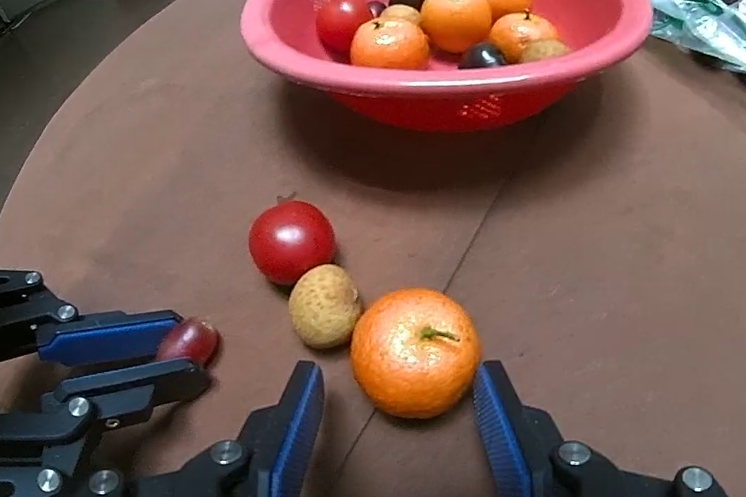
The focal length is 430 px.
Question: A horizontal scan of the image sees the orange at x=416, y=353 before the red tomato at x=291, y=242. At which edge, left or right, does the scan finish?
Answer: Left

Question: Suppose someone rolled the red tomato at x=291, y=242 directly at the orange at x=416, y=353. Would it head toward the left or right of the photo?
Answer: Right

